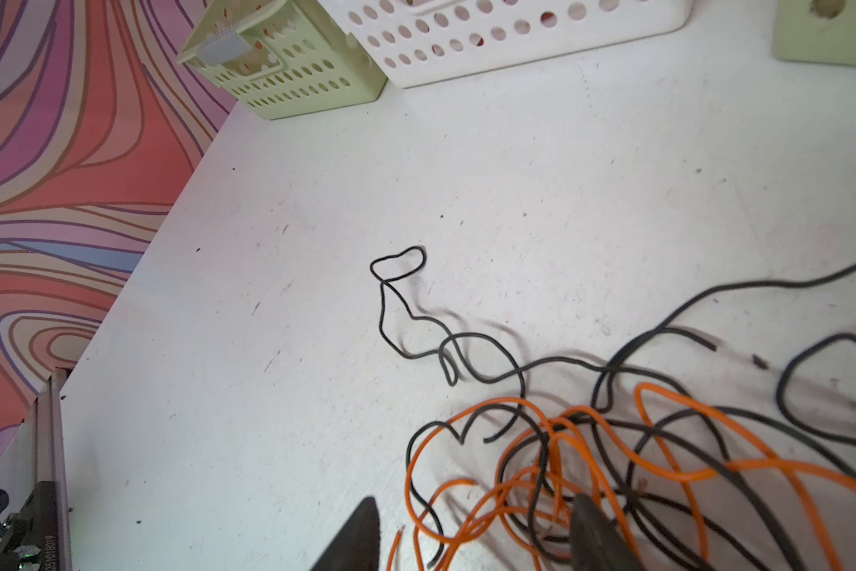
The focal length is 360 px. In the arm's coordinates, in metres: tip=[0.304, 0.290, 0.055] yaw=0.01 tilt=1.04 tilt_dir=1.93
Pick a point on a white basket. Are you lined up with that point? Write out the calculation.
White basket: at (472, 31)
Going straight down, the gripper lands at: (517, 512)
Offset right in the picture ~ 0.001 m
Offset up in the picture ~ 0.220 m
Picture right, in the arm's axes = (cos(yaw), sin(yaw)) = (cos(0.01), sin(0.01)) = (1.000, 0.010)
Picture up, in the arm's axes = (-sin(yaw), cos(yaw)) = (-0.010, 1.000)
Move = offset right * picture right + offset up * picture up = 0.001 * (1.000, 0.010) + 0.220 * (-0.010, 1.000) = (-0.001, 0.220) m
Target = tip + move = (0.304, 0.290) + (-0.001, 0.220) = (0.303, 0.510) m
Length of the move = sqrt((-0.001)**2 + 0.220**2) = 0.220 m
Lined up (within 0.02 m)? 0.220 >= 0.02, so no
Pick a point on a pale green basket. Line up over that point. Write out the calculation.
Pale green basket: at (268, 47)
Going straight down, the gripper lands at: (517, 512)
Offset right in the picture ~ -0.148 m
Offset up in the picture ~ 0.283 m
Picture right, in the arm's axes = (cos(yaw), sin(yaw)) = (cos(0.01), sin(0.01)) = (1.000, 0.010)
Picture up, in the arm's axes = (-sin(yaw), cos(yaw)) = (-0.010, 1.000)
Move = offset right * picture right + offset up * picture up = -0.148 * (1.000, 0.010) + 0.283 * (-0.010, 1.000) = (-0.151, 0.282) m
Target = tip + move = (0.304, 0.290) + (-0.151, 0.282) = (0.153, 0.572) m
Length of the move = sqrt((-0.151)**2 + 0.282**2) = 0.320 m
Lined up to begin with (within 0.02 m)? 0.320 >= 0.02, so no
